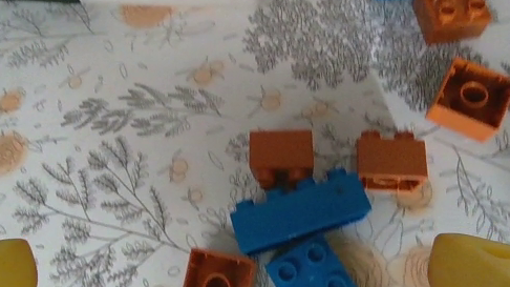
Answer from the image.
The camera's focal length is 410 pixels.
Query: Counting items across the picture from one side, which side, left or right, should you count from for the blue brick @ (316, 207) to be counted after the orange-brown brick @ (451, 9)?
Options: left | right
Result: right
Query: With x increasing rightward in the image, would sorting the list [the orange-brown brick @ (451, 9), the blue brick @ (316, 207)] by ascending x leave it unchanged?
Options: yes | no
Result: no
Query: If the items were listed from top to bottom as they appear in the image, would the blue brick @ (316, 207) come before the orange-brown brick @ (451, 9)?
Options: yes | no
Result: no
